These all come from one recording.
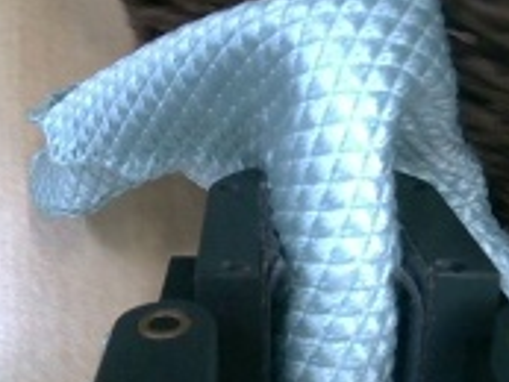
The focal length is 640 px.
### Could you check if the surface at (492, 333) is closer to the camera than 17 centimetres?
Yes

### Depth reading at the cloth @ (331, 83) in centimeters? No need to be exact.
8

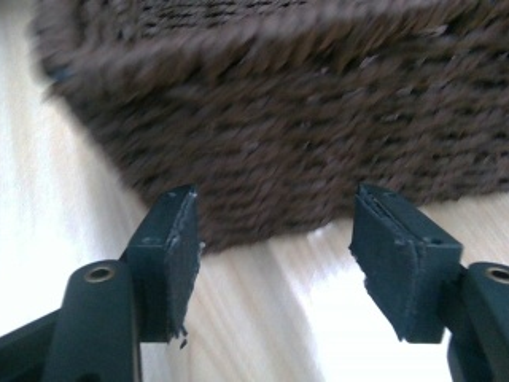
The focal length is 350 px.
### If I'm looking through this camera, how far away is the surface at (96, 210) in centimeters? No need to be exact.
19

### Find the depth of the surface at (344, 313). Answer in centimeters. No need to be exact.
16

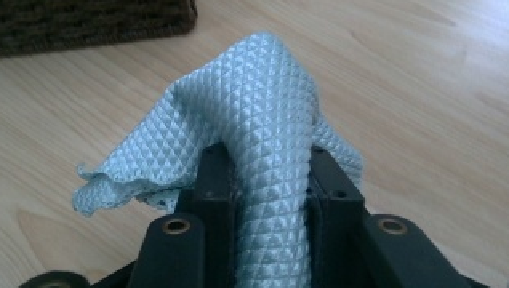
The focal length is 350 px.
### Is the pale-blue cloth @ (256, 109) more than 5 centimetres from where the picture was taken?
Yes

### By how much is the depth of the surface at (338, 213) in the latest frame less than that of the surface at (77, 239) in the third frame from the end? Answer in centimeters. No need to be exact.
7

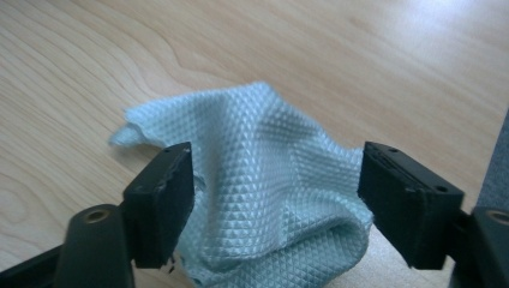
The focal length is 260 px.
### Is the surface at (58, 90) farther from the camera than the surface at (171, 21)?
No

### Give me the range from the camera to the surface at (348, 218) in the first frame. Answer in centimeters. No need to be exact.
8

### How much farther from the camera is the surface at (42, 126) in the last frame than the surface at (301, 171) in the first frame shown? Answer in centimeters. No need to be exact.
7

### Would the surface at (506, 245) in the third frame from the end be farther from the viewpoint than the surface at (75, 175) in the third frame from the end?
No

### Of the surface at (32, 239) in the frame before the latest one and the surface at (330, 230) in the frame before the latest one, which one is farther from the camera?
surface at (32, 239) in the frame before the latest one

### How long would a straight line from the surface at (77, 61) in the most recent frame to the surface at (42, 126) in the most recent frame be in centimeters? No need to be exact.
5

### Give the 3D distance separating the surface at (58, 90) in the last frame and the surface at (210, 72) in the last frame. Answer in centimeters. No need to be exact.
10

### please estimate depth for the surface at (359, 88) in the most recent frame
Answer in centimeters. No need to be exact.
17

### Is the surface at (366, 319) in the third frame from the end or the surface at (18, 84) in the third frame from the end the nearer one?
surface at (366, 319) in the third frame from the end

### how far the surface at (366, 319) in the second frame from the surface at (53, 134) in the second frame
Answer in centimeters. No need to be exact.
21

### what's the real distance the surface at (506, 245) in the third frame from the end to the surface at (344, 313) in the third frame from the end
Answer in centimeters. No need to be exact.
9

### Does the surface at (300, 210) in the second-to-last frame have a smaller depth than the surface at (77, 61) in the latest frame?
Yes

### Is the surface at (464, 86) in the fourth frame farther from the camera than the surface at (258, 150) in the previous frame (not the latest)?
Yes

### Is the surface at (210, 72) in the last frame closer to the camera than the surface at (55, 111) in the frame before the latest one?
Yes

